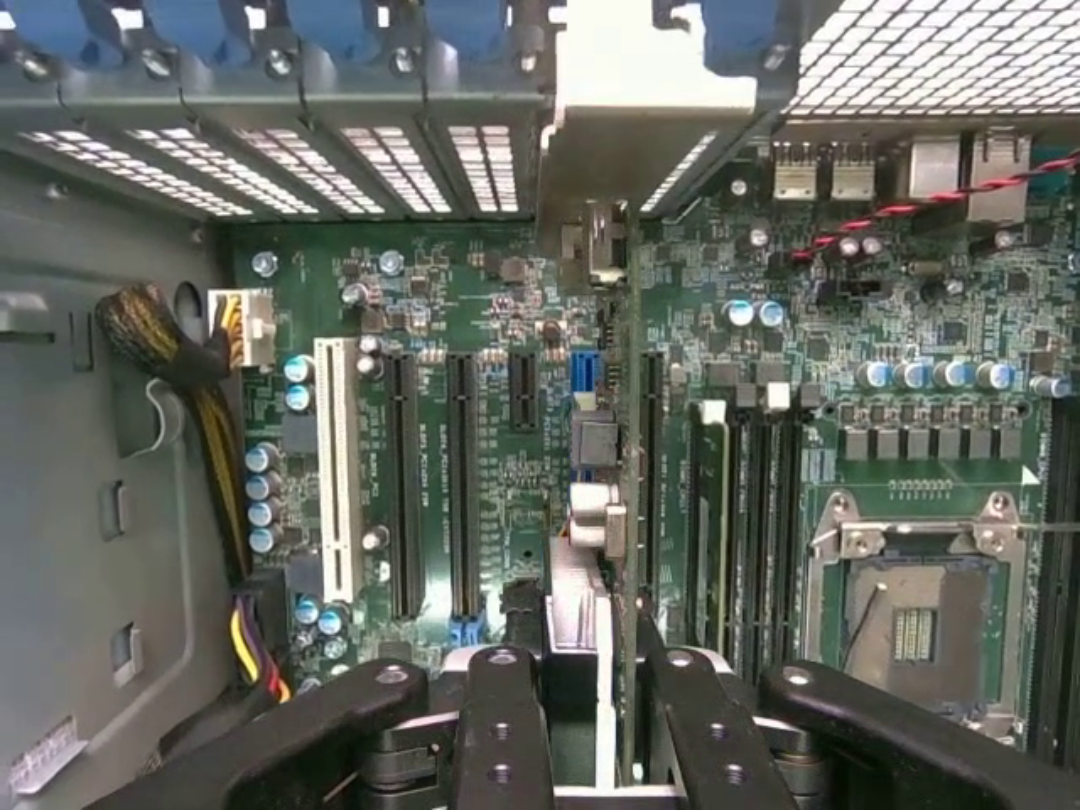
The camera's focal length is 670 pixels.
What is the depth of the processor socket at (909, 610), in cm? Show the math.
Physical size ~ 7.6 cm
Opposite edges: (808, 606), (1022, 615)
Apparent size = sqrt((1022 - 808)**2 + (615 - 606)**2) = 214 px
Depth = focal length * physical size / apparent size = 670 * 7.6 / 214 = 23.8 cm
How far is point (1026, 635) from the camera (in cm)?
23.1
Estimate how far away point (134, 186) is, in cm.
15.9
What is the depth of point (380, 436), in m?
0.223
